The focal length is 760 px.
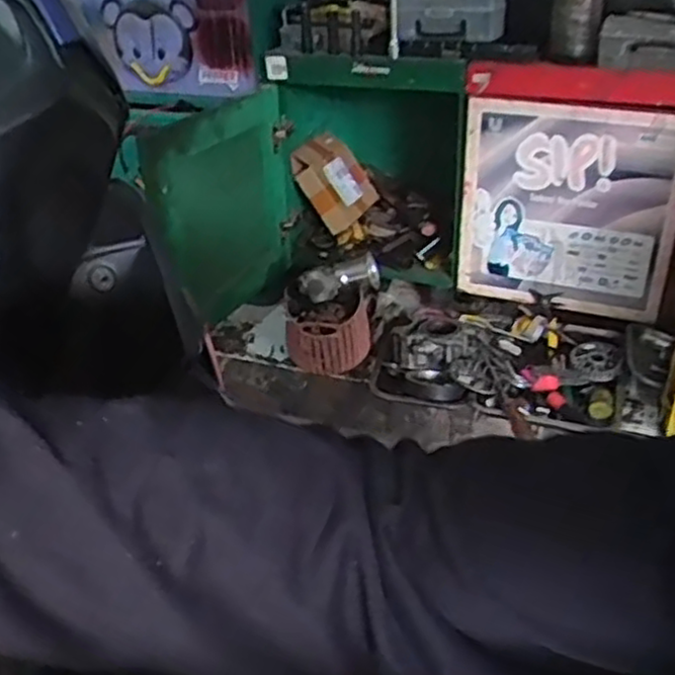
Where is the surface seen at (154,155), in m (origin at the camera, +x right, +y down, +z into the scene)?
(-0.292, -0.290, 1.225)

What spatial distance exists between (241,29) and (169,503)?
1326 mm

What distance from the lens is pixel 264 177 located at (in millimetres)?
1563

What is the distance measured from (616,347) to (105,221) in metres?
1.111

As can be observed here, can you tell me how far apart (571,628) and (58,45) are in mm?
315

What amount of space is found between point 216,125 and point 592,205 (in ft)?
2.374

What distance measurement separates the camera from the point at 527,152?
57.20 inches

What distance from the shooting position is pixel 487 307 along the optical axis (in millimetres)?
1646

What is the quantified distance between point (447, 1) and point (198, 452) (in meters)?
1.375

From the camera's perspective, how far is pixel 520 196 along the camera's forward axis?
1489 mm

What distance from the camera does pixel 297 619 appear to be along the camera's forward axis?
0.933 feet

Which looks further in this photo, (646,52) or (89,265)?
(646,52)

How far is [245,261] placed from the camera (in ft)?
5.185

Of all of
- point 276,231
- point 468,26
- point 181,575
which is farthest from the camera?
point 276,231

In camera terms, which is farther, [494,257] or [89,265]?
[494,257]

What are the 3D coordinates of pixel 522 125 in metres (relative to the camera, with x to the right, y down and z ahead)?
(0.349, -0.399, 1.427)

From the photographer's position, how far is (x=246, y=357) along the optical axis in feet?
5.103

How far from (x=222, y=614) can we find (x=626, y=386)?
124.6cm

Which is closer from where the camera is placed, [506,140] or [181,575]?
[181,575]

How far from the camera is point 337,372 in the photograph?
1474 millimetres

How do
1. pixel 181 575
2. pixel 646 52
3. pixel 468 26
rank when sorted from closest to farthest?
pixel 181 575, pixel 646 52, pixel 468 26

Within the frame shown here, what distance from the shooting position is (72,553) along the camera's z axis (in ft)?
0.816

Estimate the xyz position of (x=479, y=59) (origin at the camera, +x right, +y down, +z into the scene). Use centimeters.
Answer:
(27.3, -53.6, 146.6)
